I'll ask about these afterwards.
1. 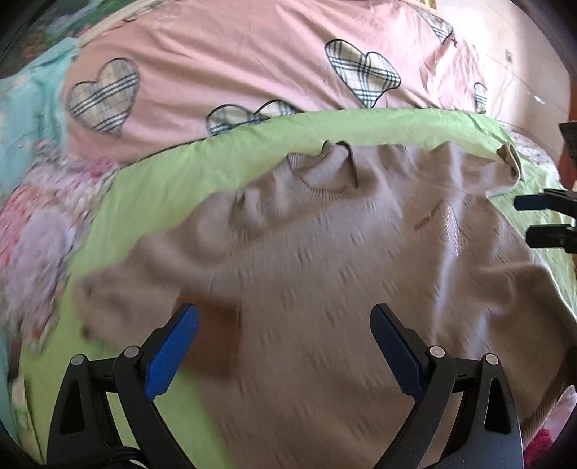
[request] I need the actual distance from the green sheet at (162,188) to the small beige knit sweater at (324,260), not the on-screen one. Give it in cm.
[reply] approximately 30.7 centimeters
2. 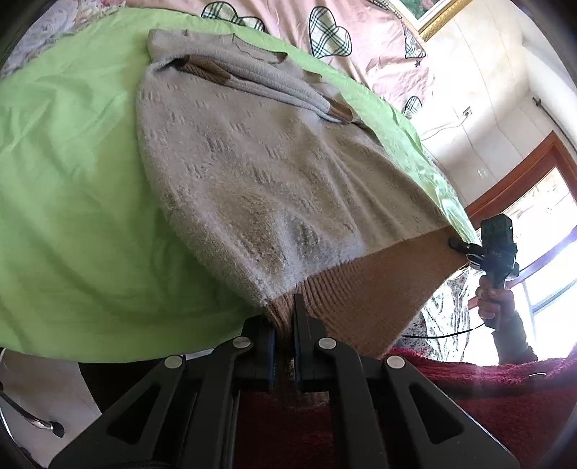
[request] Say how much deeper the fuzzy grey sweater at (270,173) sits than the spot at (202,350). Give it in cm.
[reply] approximately 8.8 centimeters
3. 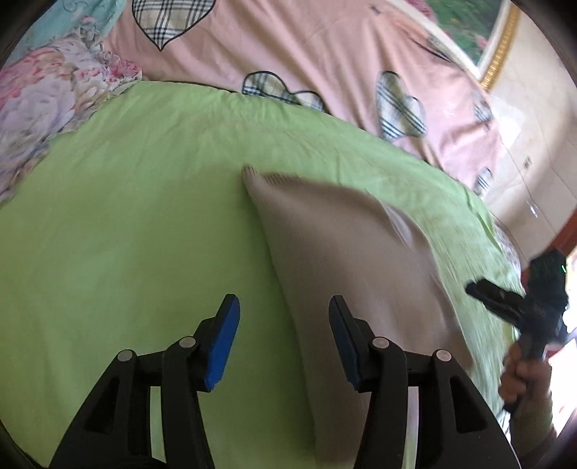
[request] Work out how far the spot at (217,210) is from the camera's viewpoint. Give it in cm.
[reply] approximately 23.5 centimeters
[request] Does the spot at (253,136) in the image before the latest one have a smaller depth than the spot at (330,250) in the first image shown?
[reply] yes
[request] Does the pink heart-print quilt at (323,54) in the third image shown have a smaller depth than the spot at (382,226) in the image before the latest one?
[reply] no
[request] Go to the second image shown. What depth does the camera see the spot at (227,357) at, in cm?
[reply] approximately 6.6 centimeters
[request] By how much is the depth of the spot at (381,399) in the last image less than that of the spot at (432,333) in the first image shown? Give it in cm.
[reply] 11.0 centimeters
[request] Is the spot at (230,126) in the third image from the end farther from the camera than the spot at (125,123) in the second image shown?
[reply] yes
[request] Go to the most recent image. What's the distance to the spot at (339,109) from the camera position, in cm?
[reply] approximately 46.4 centimeters
